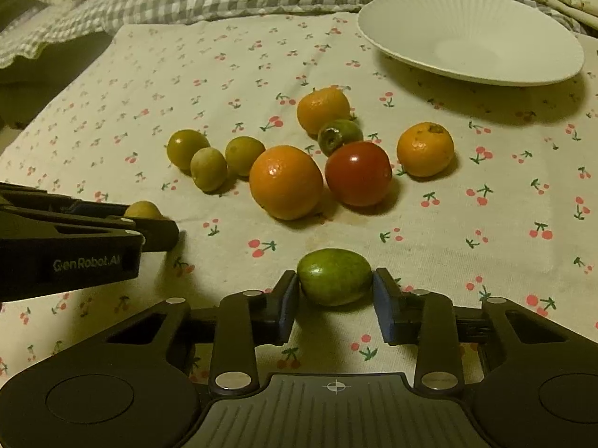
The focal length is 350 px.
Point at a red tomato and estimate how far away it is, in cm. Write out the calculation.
Location: (359, 170)
Opposite edges: (325, 174), (392, 174)
Size in the image = 392 − 325 = 67 px
Physical size ≈ 3.7 cm
Depth = focal length × physical size ÷ size in the image = 350 × 3.7 ÷ 67 = 19.3 cm
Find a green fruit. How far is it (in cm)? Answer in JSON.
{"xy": [335, 276], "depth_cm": 13.8}
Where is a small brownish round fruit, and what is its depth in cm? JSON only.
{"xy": [186, 142], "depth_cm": 22.2}
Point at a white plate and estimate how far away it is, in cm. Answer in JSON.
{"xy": [477, 36], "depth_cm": 32.2}
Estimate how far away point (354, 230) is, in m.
0.191
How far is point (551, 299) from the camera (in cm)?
15.0
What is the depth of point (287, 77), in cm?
29.8
